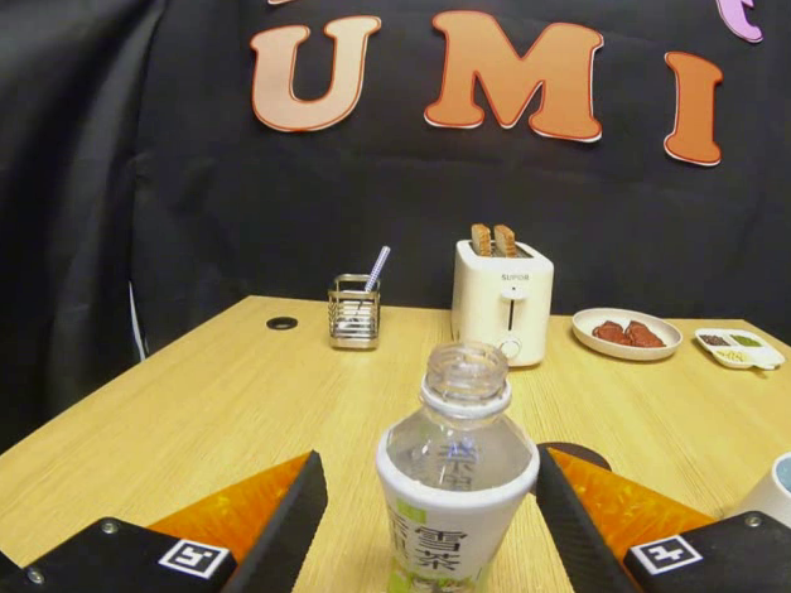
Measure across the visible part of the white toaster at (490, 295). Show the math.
True span ≈ 12.9 cm
Endpoints: (453, 291), (550, 302)
Apparent span = √((550 − 453)² + (302 − 291)²) = 98 px
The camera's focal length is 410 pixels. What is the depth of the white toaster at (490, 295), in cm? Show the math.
Depth = focal length × true span ÷ apparent span = 410 × 12.9 ÷ 98 = 54.0 cm
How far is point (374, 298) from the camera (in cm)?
61.8
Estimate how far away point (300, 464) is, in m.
0.13
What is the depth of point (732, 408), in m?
0.42
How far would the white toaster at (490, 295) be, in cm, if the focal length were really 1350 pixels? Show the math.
Depth = focal length × true span ÷ apparent span = 1350 × 12.9 ÷ 98 = 177.7 cm
